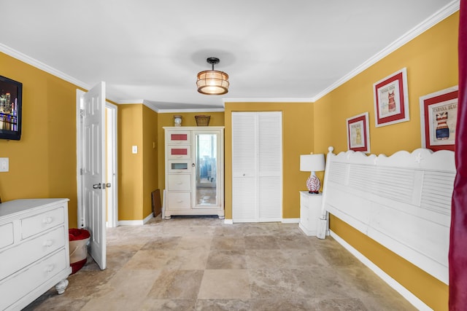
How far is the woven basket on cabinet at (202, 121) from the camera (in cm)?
453.9
